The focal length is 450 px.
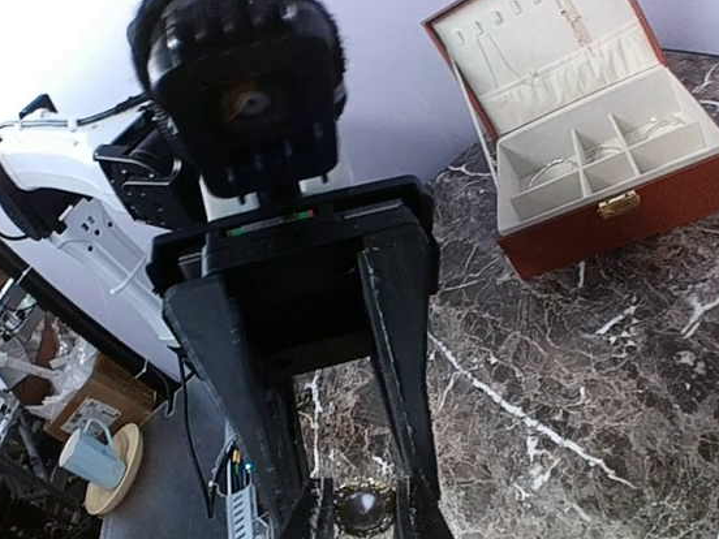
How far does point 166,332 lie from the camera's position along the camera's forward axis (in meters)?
0.47

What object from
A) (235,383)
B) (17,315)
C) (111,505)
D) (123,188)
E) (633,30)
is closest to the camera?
(235,383)

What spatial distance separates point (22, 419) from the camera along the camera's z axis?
281.2 centimetres

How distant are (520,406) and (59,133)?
41.4 centimetres

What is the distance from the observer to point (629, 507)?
0.713ft

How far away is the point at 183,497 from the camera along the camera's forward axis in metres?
0.53

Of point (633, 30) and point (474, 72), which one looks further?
point (474, 72)

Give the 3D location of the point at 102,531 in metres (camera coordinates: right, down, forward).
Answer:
(-0.457, 0.464, 0.607)

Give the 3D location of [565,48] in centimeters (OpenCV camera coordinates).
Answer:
(23.1, -24.8, 42.3)

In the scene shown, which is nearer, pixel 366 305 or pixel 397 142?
pixel 366 305

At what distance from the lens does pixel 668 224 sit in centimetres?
32.2

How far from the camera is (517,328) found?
38.3 cm

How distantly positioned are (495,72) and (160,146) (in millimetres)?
398

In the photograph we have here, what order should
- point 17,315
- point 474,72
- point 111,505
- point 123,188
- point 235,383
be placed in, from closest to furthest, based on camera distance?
point 235,383 → point 123,188 → point 474,72 → point 111,505 → point 17,315

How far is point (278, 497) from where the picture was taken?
106mm

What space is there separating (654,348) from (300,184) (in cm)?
28.0

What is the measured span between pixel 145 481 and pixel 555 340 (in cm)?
66.0

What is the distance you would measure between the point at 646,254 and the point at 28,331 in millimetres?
1091

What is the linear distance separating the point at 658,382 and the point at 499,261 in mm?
227

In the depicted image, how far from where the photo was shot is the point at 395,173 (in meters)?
0.72

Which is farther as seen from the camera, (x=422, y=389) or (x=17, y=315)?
(x=17, y=315)

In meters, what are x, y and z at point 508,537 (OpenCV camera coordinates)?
(0.102, 0.184, 0.258)

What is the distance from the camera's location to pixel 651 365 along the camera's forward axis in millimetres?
270
